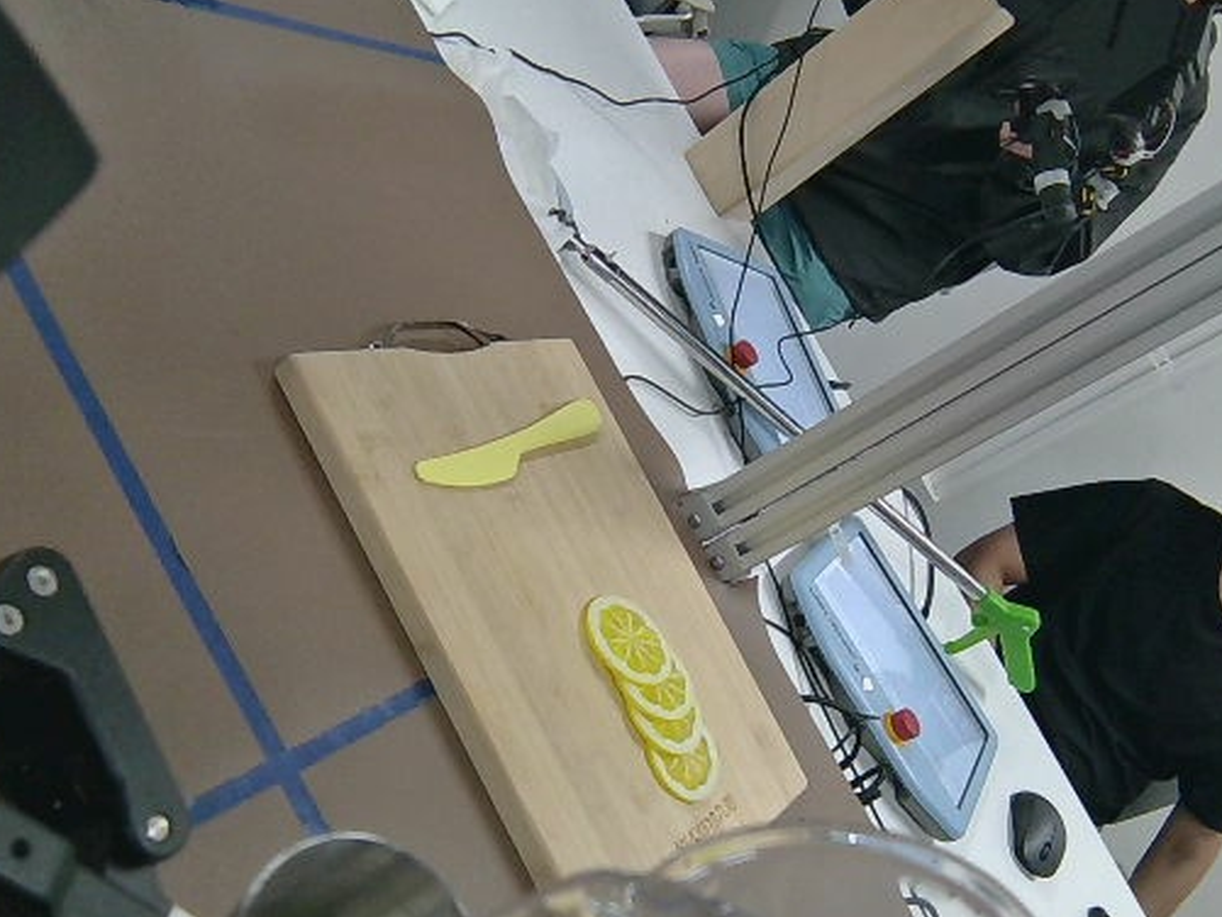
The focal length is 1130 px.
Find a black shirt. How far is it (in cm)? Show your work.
Pixel: (1159, 688)
Edge pixels: (1151, 482), (1189, 809)
Size in the image = sqrt((1189 - 1151)**2 + (809 - 482)**2) = 329 px
Actual size ~ 49.4 cm
Distance from the camera = focal length * actual size / size in the image = 1130 * 49.4 / 329 = 169.7 cm
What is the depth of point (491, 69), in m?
0.98
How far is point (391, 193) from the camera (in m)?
0.69
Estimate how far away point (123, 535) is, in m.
0.44
